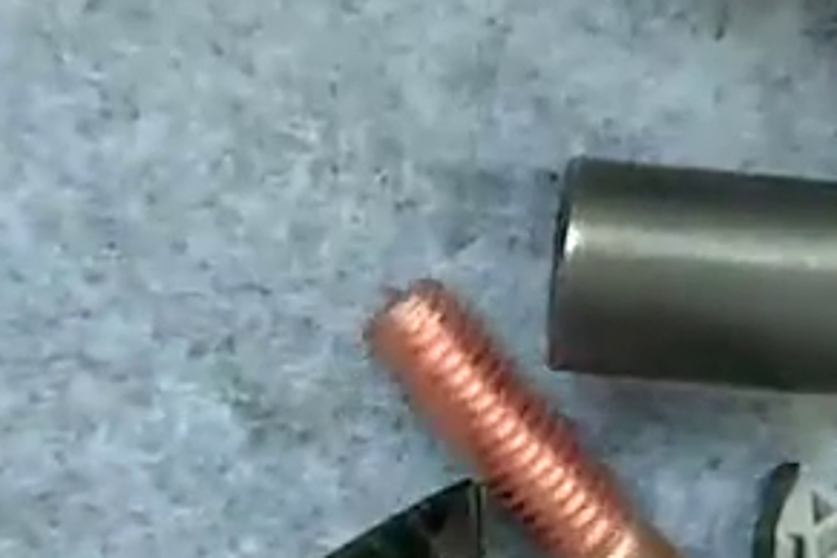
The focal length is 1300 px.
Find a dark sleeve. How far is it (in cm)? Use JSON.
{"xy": [769, 283], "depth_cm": 9.8}
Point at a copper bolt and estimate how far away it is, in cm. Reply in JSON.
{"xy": [553, 499], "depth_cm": 10.4}
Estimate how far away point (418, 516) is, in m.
0.114
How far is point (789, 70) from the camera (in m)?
0.108
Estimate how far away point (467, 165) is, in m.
0.109
